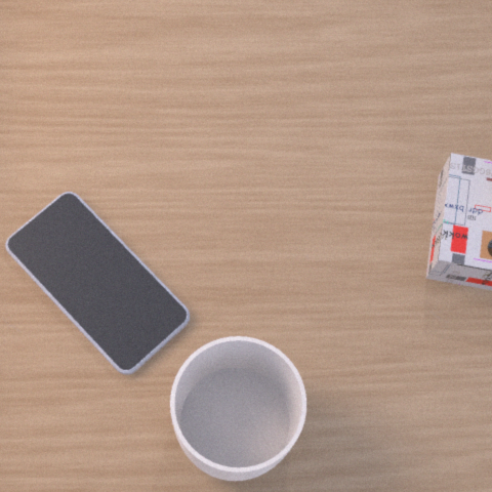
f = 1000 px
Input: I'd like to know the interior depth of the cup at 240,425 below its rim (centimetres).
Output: 7.3
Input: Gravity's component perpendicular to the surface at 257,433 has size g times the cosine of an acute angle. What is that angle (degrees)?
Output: 0
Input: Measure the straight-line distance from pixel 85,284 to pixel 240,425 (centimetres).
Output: 16.0
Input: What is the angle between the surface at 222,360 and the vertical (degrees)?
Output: 3
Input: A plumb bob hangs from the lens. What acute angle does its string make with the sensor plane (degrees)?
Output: 70
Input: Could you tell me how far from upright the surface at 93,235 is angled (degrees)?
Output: 90
